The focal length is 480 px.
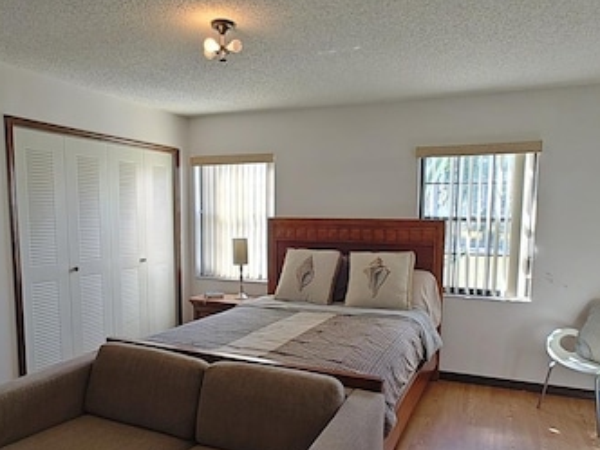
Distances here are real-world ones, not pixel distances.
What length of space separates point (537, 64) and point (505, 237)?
51.9 inches

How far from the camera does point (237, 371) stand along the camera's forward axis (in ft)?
6.46

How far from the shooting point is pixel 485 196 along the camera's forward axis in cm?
389

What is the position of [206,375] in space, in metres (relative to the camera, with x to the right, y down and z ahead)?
(-0.40, 0.65, 2.02)

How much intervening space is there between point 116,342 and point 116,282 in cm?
191

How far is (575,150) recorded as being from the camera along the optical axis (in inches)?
143

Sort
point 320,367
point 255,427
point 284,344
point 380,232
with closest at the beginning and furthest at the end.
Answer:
point 255,427 < point 320,367 < point 284,344 < point 380,232

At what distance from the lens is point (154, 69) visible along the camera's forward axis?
3307 mm

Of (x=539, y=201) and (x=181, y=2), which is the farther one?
(x=539, y=201)

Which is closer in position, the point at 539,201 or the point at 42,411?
the point at 42,411

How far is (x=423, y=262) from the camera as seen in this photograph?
12.9 feet

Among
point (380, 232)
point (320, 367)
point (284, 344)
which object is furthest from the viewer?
point (380, 232)

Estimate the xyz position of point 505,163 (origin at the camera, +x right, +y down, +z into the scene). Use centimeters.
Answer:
(159, -46, 383)

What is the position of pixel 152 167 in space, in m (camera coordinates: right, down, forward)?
(-1.38, -0.52, 4.55)

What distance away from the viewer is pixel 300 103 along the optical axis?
14.1 ft

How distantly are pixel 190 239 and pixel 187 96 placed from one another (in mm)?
1543

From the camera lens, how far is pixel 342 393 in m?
1.85

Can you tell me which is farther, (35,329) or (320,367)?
(35,329)

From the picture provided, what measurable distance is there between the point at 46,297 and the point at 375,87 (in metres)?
2.88

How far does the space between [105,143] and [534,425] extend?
12.5ft

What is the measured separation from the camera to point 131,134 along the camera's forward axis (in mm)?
4268

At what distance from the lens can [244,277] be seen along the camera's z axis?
481cm

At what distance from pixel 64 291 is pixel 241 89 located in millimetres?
2054
